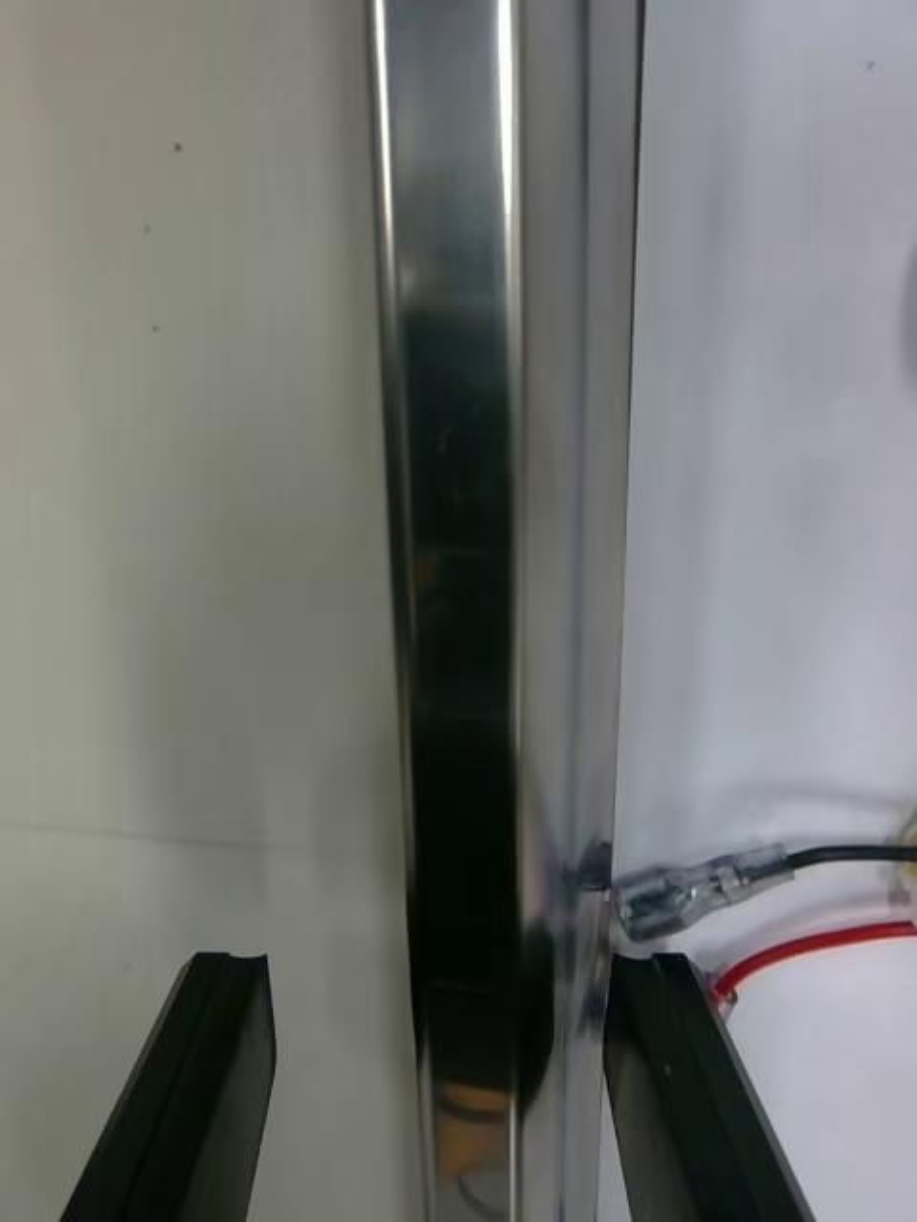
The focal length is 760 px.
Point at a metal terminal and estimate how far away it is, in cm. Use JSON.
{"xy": [700, 888], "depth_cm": 10.1}
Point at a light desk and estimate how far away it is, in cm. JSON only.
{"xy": [190, 476], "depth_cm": 9.4}
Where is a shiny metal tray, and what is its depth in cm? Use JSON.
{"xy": [461, 476], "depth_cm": 6.0}
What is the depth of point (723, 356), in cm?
8.1
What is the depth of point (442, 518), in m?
0.061
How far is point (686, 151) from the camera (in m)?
0.076
